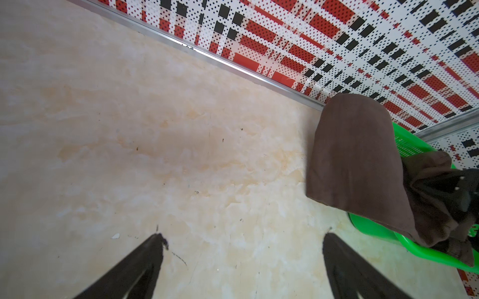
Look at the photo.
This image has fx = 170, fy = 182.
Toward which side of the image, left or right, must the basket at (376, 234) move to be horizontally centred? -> left
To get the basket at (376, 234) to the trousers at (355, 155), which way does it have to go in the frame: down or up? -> up
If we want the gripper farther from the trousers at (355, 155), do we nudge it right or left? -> left
